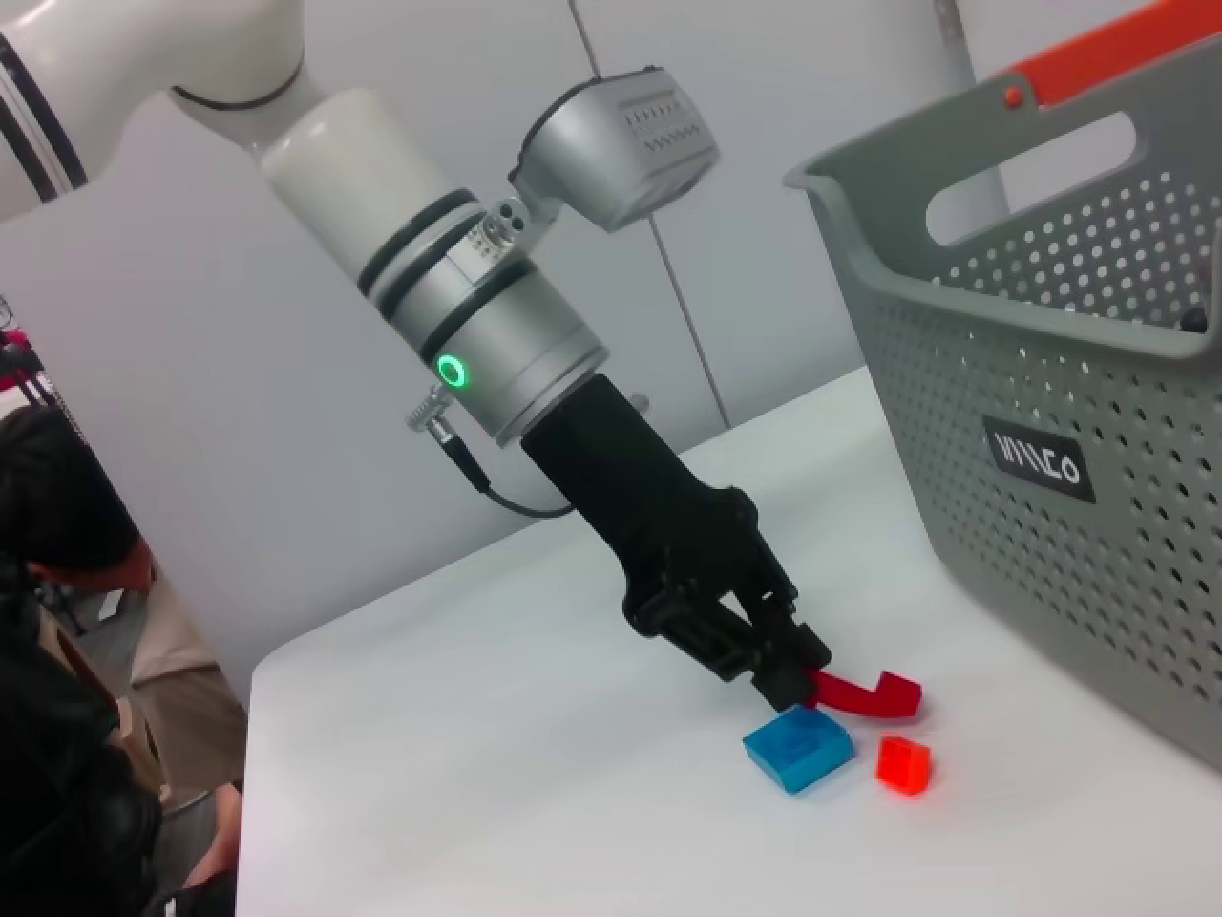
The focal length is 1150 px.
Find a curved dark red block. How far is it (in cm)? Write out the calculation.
Position in the image: (862, 692)
Opposite edges: (814, 686), (918, 700)
Size in the image = sqrt((918 - 814)^2 + (700 - 686)^2) = 105 px
Physical size ≈ 4.0 cm
Depth = focal length * physical size / size in the image = 1150 * 4.0 / 105 = 43.8 cm
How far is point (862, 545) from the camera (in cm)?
60.0
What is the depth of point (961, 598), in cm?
52.2
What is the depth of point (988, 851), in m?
0.383
